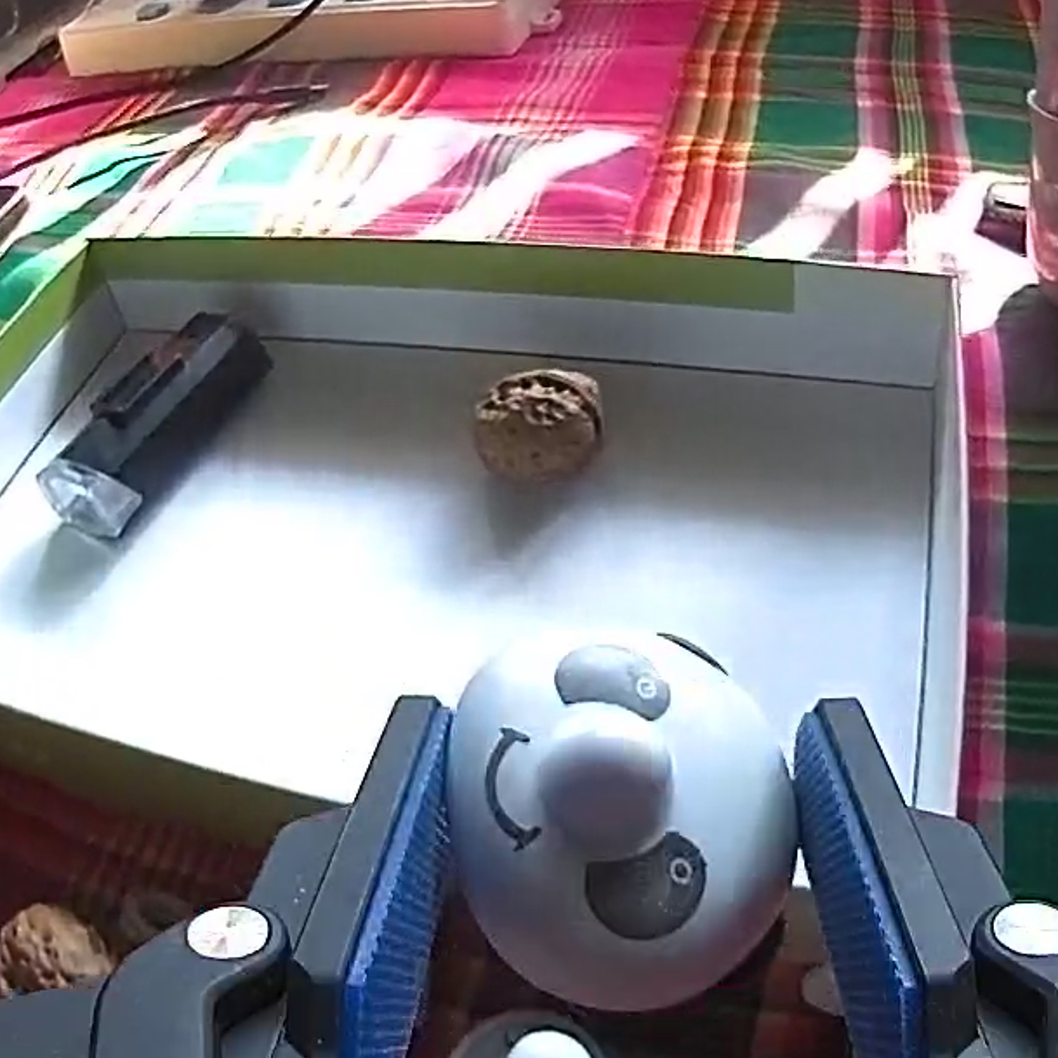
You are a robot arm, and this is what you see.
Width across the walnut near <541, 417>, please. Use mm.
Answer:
28 millimeters
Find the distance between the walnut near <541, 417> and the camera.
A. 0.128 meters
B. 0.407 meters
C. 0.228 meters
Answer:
C
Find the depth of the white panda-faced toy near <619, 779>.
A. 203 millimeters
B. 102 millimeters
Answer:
B
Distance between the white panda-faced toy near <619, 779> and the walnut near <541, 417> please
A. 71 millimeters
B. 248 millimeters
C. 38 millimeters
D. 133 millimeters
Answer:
D
